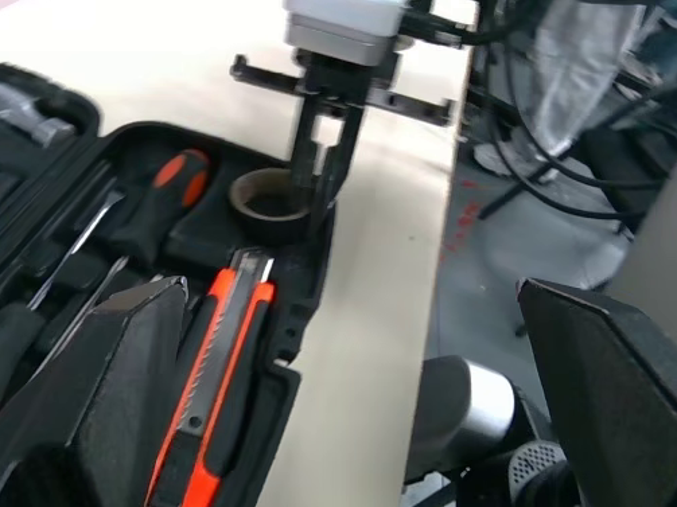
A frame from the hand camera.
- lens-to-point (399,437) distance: 24 cm
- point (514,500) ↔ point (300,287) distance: 20 cm
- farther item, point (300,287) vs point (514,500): Point (514,500)
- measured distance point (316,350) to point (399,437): 6 cm
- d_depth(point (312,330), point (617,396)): 19 cm
